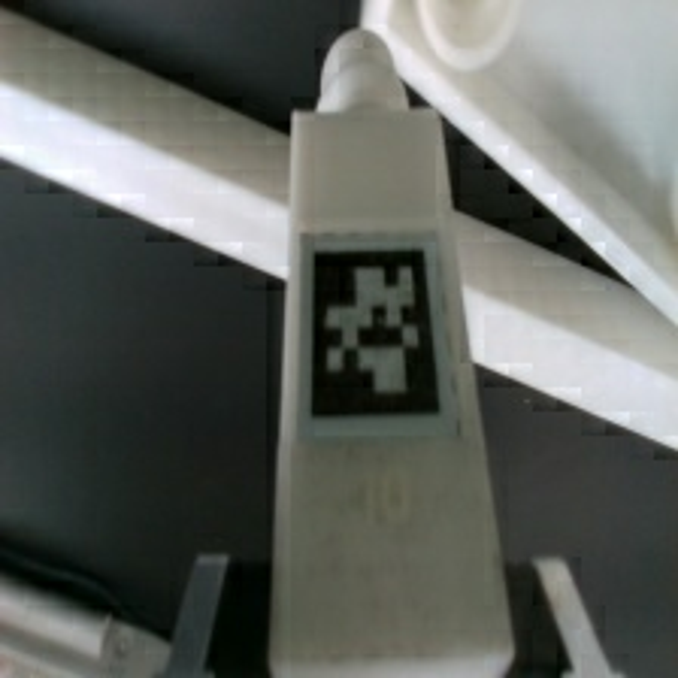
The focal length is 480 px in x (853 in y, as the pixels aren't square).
State how much farther from the camera the spot at pixel (40,413) is than the spot at pixel (183,207). Use centimetres. Round it.
Answer: About 11 cm.
The spot at pixel (62,161) is less than 7.6 cm from camera, true? Return a boolean.
Answer: False
Along the viewing direction, how far away is the spot at pixel (534,43) in centimetres? Round it.
Answer: About 17 cm.
in the picture how much farther away the spot at pixel (555,219) is than the spot at pixel (640,46)
Use centimetres. Round it.
Answer: 3 cm more distance.
